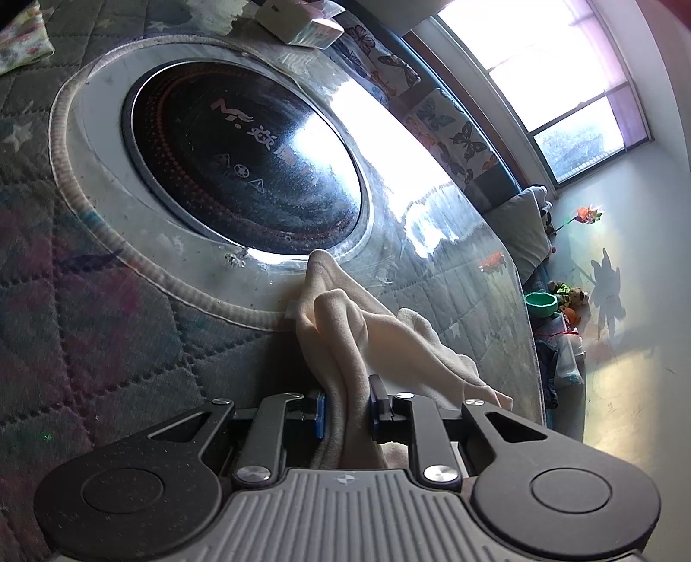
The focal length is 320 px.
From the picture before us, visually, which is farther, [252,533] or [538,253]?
[538,253]

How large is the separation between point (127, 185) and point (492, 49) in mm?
2931

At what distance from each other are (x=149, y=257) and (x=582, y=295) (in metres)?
2.600

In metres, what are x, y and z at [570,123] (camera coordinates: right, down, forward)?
(2.099, -1.685, 2.109)

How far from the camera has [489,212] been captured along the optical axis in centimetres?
203.8

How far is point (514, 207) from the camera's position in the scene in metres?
1.957

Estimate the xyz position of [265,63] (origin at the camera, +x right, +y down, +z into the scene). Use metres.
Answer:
(-0.093, -0.271, 0.280)

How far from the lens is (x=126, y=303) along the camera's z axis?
11.6 centimetres

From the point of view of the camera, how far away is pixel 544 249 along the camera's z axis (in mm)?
2076

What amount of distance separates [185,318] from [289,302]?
2.59 inches

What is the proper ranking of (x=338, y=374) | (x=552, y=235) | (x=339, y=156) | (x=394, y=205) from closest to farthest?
1. (x=338, y=374)
2. (x=339, y=156)
3. (x=394, y=205)
4. (x=552, y=235)

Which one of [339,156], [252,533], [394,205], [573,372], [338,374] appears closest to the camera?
[252,533]

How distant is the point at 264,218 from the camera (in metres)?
0.200

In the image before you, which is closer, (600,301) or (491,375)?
(491,375)

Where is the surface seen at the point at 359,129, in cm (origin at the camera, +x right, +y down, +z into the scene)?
(1.5, -22.1, 36.6)

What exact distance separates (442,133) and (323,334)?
1881mm

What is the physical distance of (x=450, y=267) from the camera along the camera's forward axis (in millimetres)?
385

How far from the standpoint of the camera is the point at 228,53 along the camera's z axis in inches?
9.46

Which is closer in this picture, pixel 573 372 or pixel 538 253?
pixel 573 372

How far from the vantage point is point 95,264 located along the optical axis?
11.0 cm

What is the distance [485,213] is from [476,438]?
228.5cm

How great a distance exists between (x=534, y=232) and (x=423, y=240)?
7.003 feet

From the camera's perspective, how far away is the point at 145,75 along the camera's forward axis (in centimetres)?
16.0
